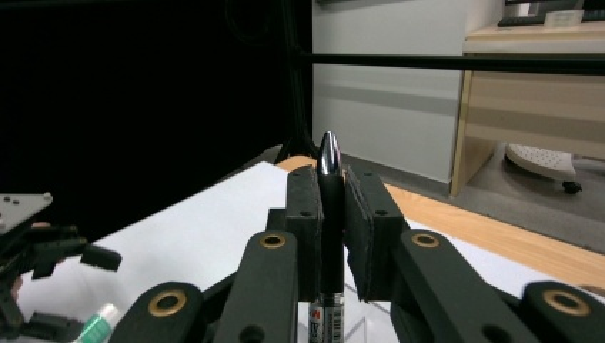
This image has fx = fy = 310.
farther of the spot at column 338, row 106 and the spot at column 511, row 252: the spot at column 338, row 106
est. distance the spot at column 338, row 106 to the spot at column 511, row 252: 145.7 cm
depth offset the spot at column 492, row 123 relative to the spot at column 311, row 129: -38.0 cm
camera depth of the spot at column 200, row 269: 40.4 cm
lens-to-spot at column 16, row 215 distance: 28.1 cm
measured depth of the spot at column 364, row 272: 7.9 cm
